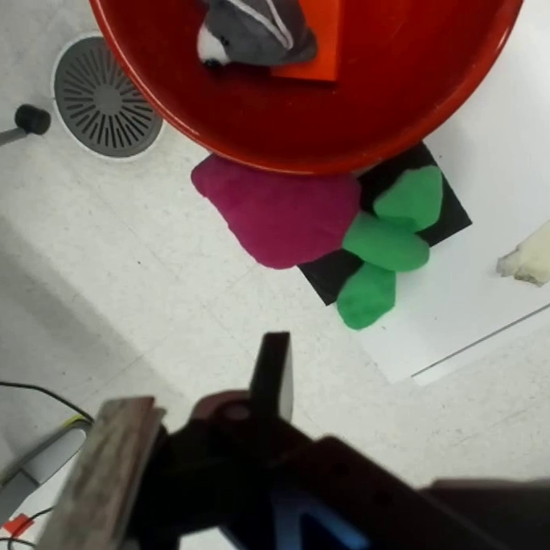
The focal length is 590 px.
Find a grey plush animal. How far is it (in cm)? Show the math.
Location: (254, 33)
Endpoints: (199, 33), (313, 33)
Size in pixels = 313 - 199 = 114 px
True size ≈ 4.5 cm
Depth = focal length · true size / size in pixels = 590 · 4.5 / 114 = 23.3 cm
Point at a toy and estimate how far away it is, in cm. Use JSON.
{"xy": [293, 215], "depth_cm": 25.6}
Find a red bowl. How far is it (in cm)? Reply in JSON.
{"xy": [304, 127], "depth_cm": 24.8}
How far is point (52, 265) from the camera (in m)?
1.407
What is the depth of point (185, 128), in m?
0.236
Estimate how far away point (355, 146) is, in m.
0.236
